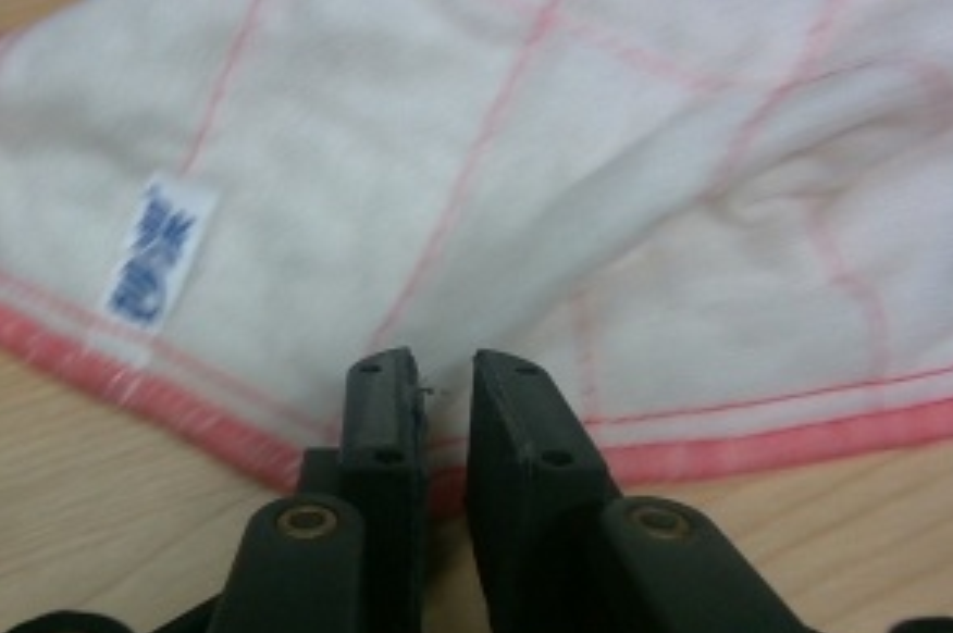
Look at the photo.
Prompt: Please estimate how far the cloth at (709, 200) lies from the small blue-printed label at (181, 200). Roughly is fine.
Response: 9 cm.

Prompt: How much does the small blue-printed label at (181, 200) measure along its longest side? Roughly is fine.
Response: 3 cm.

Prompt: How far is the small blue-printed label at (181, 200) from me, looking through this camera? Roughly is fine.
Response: 12 cm.

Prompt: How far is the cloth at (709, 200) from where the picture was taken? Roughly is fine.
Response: 12 cm.

